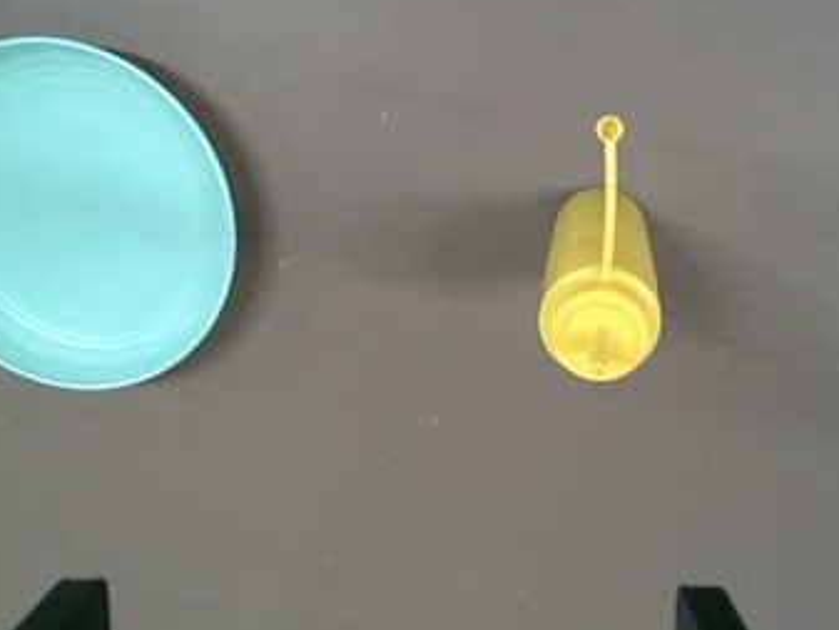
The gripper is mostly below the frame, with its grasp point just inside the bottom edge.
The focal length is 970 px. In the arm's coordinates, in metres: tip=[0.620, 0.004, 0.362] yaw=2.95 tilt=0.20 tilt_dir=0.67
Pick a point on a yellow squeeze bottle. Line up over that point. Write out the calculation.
Yellow squeeze bottle: at (598, 300)
Going straight down, the gripper lands at: (524, 189)
Gap right in the image ≈ 0.036 m
Gap up in the image ≈ -0.012 m
Image right, in the arm's axes = (cos(yaw), sin(yaw)) = (cos(2.95), sin(2.95)) = (-0.982, 0.190)
Image up, in the arm's axes = (-sin(yaw), cos(yaw)) = (-0.190, -0.982)
Move = gap right × image right + gap up × image up = 0.036 × (-0.982, 0.190) + (-0.012) × (-0.190, -0.982) = (-0.033, 0.019) m
Goal = tip + move = (0.620, 0.004) + (-0.033, 0.019) = (0.587, 0.023) m
Length of the move = √((-0.033)² + 0.019²) = 0.038 m
Lined up already (within 0.02 m)? 0.038 ≥ 0.02, so no
